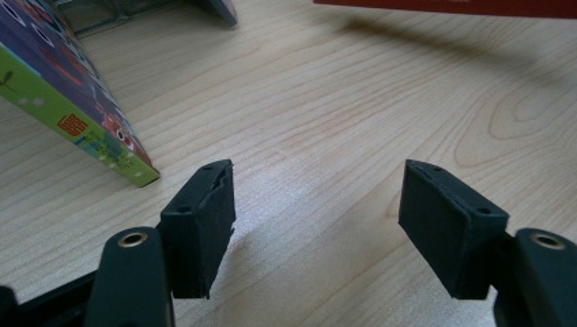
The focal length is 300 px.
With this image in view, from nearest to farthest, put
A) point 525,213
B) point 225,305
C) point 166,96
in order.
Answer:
point 225,305, point 525,213, point 166,96

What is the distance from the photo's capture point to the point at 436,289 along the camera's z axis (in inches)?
4.09

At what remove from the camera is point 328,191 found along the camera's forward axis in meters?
0.126

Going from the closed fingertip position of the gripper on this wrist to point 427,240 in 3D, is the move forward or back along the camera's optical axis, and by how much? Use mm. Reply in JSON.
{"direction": "back", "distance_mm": 32}

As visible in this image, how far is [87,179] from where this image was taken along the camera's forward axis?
12.7 centimetres

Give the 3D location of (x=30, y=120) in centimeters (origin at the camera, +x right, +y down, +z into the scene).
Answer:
(-12.8, -2.2, 14.5)

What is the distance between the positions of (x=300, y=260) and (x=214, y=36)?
155mm

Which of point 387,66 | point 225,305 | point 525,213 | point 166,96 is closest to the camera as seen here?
point 225,305

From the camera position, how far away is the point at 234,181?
128mm

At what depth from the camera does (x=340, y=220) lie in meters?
0.119

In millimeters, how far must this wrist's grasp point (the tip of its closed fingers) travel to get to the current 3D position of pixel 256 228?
30

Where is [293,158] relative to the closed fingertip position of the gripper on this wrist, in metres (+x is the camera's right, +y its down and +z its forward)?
(-0.009, -0.009, 0.024)

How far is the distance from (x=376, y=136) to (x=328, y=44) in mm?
81

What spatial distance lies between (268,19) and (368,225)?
160mm

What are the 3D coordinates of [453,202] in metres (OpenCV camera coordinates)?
(0.040, 0.009, 0.070)

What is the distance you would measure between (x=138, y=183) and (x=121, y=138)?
2.1 cm

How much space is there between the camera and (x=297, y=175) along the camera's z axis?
13.1cm

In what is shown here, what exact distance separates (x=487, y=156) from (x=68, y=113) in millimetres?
170

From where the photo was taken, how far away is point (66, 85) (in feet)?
0.298

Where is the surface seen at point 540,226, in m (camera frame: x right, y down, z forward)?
(0.103, 0.026, 0.120)

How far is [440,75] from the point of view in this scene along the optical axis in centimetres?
17.6

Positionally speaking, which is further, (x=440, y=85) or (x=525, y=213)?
(x=440, y=85)

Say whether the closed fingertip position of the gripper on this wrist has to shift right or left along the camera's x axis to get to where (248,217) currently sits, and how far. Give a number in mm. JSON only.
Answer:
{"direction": "left", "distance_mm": 27}

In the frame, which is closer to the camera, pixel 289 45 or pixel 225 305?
pixel 225 305

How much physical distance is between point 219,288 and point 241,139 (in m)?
0.068

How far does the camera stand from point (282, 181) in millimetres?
129

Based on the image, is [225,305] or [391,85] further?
[391,85]
